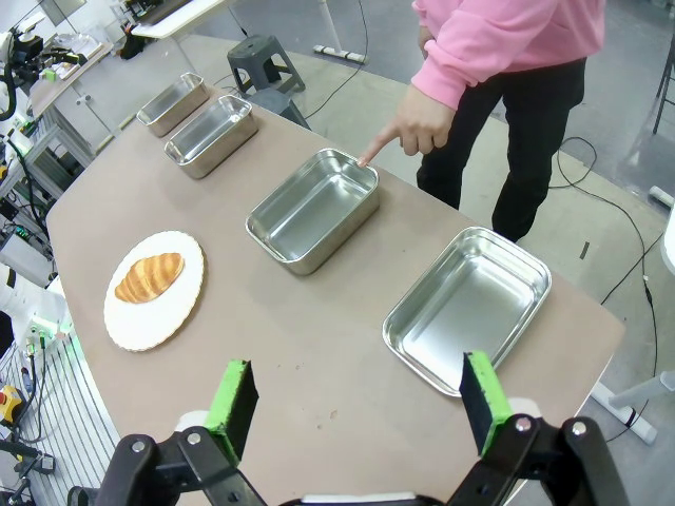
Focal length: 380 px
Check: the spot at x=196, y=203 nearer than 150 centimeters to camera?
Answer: yes
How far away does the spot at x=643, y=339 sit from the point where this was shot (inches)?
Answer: 42.0 inches
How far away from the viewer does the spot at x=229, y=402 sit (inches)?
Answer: 4.8 inches
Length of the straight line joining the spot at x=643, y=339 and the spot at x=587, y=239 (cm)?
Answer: 47.2 centimeters
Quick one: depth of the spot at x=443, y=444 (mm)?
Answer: 379 millimeters
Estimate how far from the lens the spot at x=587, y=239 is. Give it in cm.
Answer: 132.2 centimeters
